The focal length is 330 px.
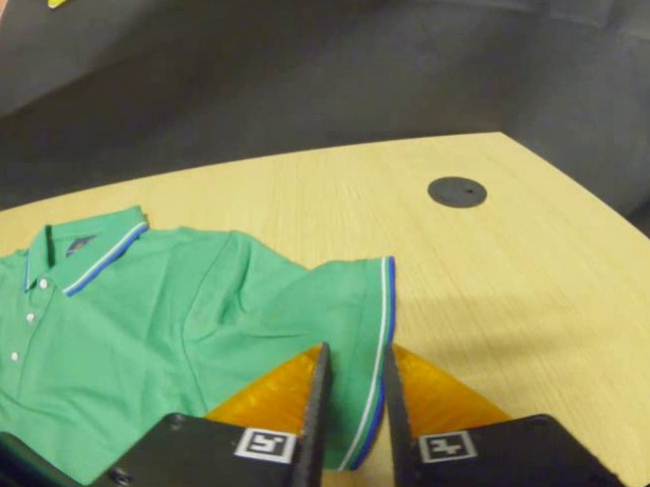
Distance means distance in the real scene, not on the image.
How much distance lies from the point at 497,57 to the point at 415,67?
104 millimetres

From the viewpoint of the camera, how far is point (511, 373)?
0.141 m

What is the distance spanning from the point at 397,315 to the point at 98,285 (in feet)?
0.770

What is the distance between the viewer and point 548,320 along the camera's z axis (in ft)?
0.522

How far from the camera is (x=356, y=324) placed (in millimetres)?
168

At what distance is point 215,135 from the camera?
1.238 feet

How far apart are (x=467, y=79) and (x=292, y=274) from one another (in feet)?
1.057

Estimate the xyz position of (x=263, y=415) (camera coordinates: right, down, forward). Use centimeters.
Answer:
(-2.3, 6.7, 9.3)

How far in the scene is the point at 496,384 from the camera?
138mm

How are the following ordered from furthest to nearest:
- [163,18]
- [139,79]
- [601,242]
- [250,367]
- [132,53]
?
[139,79] > [132,53] > [163,18] > [601,242] > [250,367]

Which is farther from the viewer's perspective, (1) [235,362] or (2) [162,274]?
(2) [162,274]

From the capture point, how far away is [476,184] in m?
0.277

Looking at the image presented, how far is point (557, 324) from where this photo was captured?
15.5cm

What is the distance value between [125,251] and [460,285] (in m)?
0.276

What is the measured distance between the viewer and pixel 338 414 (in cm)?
12.8

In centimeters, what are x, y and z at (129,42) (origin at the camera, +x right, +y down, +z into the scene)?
(-25.2, -26.1, 25.7)

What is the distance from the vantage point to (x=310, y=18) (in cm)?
26.0

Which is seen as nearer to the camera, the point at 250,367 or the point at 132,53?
the point at 250,367

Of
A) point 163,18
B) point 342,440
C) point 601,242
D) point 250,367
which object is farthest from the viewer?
point 163,18

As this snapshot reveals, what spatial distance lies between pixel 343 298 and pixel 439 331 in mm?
61

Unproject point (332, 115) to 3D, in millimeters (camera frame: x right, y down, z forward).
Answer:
(7, -175, 359)

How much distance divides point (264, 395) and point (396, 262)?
0.143m
